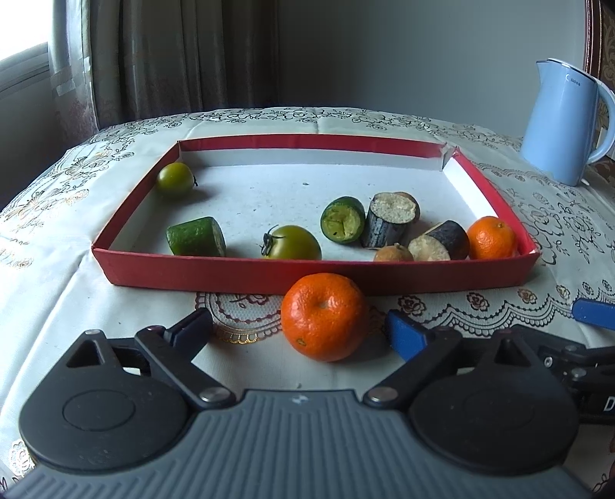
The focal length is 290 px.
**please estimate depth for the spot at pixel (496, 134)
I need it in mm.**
Around 500 millimeters.

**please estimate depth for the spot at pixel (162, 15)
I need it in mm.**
Around 511 millimeters.

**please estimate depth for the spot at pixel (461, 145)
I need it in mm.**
Around 408 millimeters.

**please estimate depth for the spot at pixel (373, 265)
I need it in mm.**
Around 145 millimeters.

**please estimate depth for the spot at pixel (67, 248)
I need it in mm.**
Around 197 millimeters.

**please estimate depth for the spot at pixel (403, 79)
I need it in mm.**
Around 903 millimeters.

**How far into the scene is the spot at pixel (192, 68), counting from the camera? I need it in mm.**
Around 692 millimeters.

